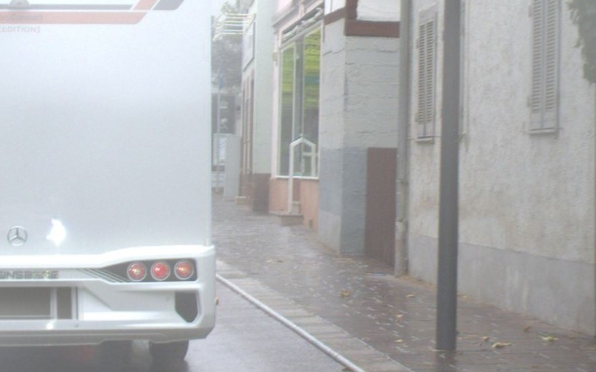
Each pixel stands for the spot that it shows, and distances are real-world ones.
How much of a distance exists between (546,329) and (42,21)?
6.01 metres

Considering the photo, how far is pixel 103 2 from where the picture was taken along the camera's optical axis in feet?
42.2

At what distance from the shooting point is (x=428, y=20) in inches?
905

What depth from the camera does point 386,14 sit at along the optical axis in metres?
28.0

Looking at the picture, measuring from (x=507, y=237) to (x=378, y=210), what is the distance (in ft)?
28.5

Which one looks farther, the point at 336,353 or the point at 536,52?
the point at 536,52

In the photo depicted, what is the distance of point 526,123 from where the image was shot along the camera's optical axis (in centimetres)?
1885

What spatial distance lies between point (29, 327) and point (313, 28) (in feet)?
84.4

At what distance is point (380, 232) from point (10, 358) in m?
15.5

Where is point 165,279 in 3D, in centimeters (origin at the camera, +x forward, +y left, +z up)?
(1288, 73, -52)

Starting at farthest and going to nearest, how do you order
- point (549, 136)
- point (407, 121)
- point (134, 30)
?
point (407, 121) → point (549, 136) → point (134, 30)

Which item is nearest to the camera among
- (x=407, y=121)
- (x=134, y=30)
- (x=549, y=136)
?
(x=134, y=30)

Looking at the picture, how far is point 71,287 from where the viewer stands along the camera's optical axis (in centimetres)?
1280

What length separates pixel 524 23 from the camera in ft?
61.9

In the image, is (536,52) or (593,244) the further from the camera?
(536,52)

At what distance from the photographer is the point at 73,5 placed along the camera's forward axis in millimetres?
12838

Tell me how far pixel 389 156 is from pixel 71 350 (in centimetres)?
1549

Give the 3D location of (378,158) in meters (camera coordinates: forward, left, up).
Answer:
(28.03, -0.97, 0.33)

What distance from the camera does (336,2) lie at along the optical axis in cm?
3355

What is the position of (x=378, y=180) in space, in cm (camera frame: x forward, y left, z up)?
(2806, -97, 7)

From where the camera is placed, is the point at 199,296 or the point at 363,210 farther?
the point at 363,210

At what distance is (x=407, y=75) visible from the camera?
2803cm

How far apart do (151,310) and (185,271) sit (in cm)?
29
